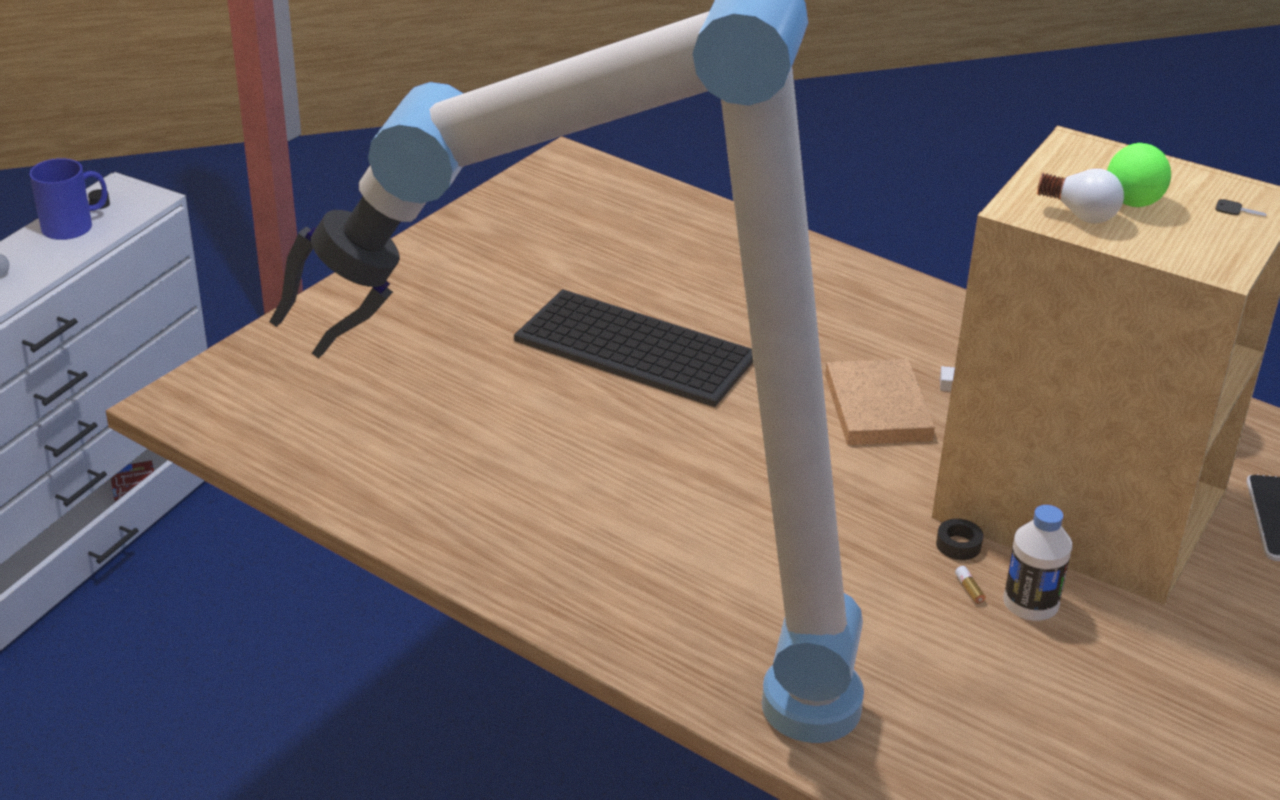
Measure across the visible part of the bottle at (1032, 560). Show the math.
Actual size ≈ 6.1 cm
Edges: (1011, 556), (1067, 568)
Size in the image = √((1067 - 1011)² + (568 - 556)²) = 57 px
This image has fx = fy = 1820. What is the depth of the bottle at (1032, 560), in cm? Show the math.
Distance from the camera = focal length · actual size / size in the image = 1820 · 6.1 / 57 = 194.8 cm
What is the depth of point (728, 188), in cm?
455.9
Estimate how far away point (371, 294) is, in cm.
173.2
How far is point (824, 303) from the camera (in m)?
2.53
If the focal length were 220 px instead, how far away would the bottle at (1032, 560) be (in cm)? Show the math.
Distance from the camera = focal length · actual size / size in the image = 220 · 6.1 / 57 = 23.5 cm
